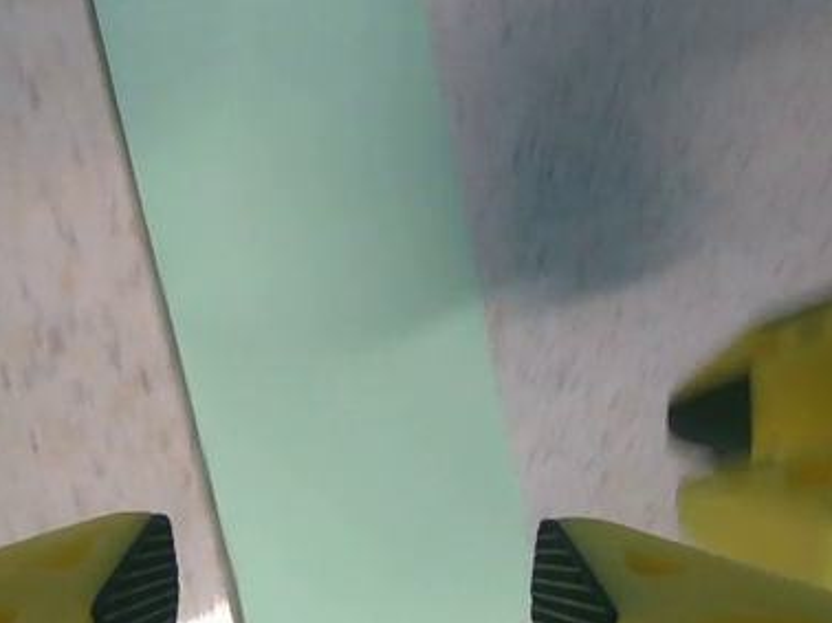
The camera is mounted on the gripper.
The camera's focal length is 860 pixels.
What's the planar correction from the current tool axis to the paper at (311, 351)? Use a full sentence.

It's 11 millimetres to the left and 47 millimetres down in the gripper's frame.

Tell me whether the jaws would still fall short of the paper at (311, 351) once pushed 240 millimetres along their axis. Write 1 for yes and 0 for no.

0

